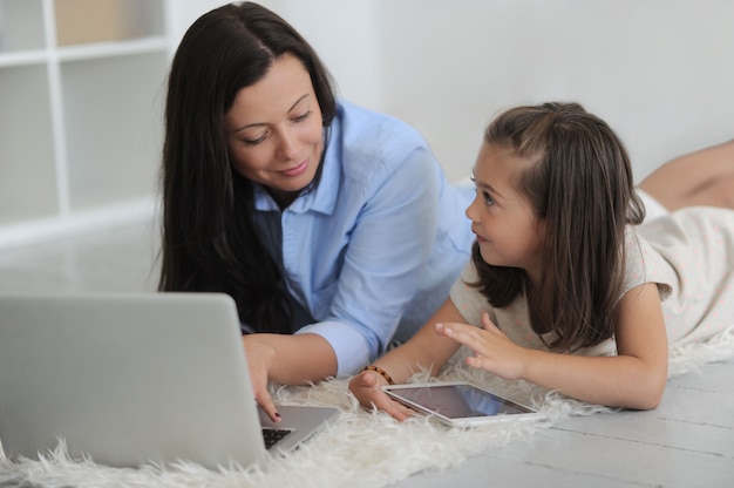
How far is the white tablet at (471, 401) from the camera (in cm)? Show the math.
Opposite edges: (383, 388), (540, 416)
Actual size ~ 21.5 cm
Apparent size = sqrt((540 - 383)**2 + (416 - 388)**2) = 159 px
Focal length ~ 1100 px
Depth = focal length * actual size / apparent size = 1100 * 21.5 / 159 = 148.7 cm
